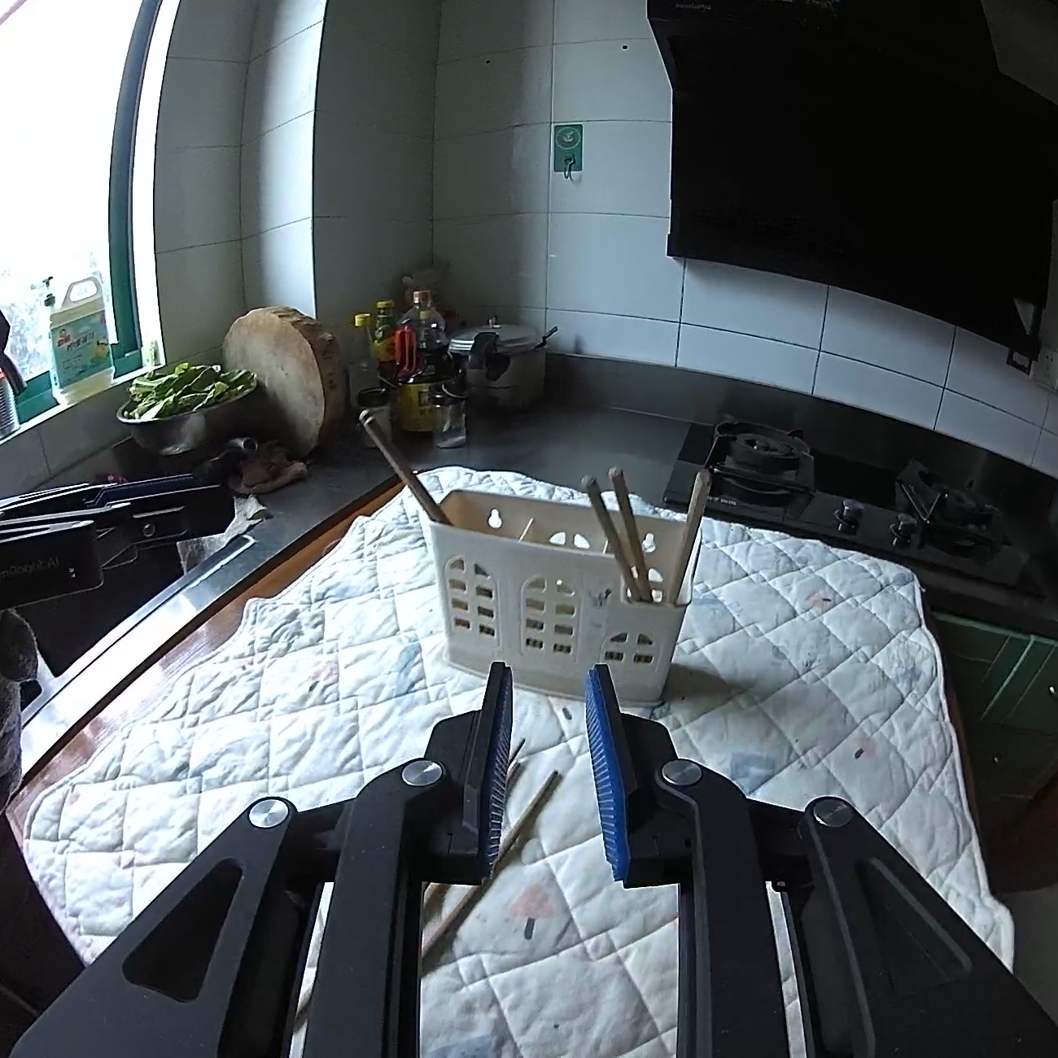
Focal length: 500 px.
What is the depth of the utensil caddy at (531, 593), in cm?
36.7
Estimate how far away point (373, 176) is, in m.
0.833
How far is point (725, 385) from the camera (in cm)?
102.9
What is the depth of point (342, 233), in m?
0.831
